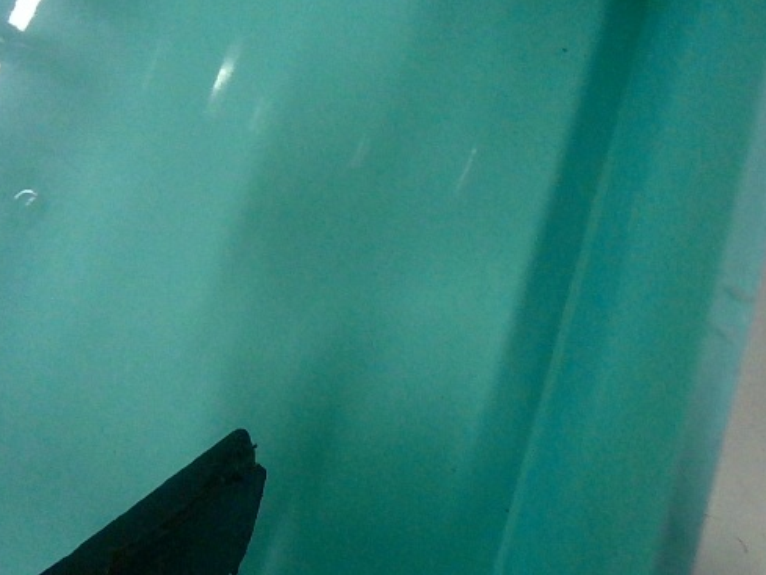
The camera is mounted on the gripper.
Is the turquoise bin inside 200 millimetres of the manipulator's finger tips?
yes
